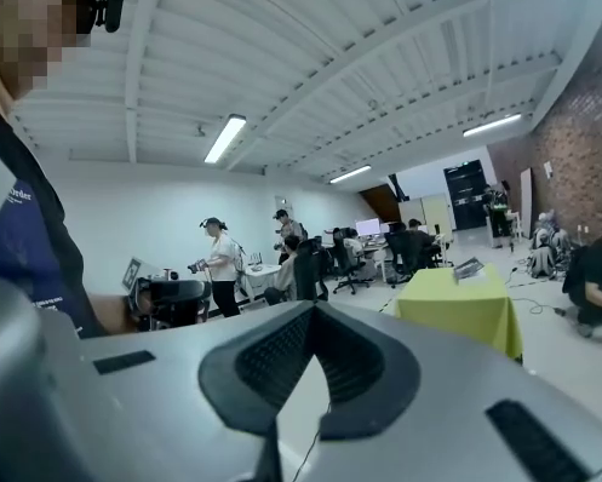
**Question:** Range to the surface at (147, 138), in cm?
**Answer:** Roughly 205.3cm.

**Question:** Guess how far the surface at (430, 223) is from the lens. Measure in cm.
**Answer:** Roughly 547.9cm.

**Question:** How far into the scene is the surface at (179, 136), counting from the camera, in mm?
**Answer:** Roughly 2242mm.

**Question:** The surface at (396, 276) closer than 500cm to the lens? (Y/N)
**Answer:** Y.

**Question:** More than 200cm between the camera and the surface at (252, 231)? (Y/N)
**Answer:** Y.

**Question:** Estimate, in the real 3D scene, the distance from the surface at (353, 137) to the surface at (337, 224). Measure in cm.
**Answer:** Roughly 285.2cm.

